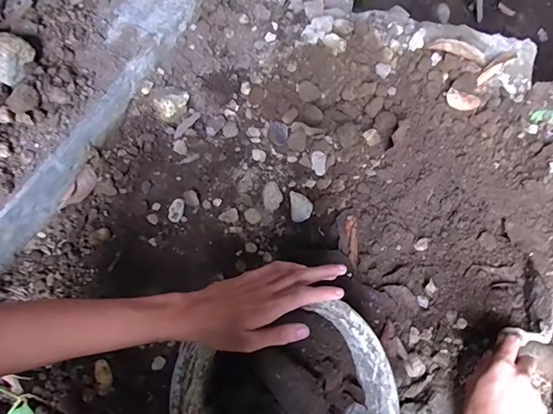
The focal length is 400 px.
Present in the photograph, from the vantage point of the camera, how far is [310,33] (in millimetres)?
721

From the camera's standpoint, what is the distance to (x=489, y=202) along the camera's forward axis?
64.0cm

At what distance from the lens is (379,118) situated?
68.3cm

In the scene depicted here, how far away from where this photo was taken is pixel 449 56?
2.356 feet

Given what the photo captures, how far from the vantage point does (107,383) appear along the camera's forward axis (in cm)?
57.8

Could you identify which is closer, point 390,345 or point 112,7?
point 390,345

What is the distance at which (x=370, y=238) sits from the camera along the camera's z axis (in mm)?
628

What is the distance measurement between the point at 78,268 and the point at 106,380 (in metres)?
0.177

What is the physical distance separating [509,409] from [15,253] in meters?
0.695

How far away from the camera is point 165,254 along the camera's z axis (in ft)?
2.104

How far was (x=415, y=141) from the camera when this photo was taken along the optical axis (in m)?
0.681

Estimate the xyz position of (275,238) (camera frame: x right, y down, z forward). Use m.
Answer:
(0.000, 0.051, 0.650)

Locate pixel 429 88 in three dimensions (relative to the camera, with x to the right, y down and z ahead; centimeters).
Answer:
(27.3, -21.1, 70.0)

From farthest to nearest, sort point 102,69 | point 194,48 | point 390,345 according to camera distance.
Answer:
point 194,48, point 102,69, point 390,345

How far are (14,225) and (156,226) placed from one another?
19.1 centimetres

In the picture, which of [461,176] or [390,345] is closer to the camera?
[390,345]

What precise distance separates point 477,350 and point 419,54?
50.9 cm

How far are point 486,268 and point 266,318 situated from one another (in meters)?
0.408

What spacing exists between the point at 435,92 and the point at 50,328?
0.662 metres

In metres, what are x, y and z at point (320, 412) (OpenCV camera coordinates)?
(0.051, 0.240, 0.466)

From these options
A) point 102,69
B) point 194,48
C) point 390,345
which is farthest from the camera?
point 194,48

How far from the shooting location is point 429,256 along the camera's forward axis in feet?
2.161

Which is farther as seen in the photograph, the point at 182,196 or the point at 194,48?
the point at 194,48
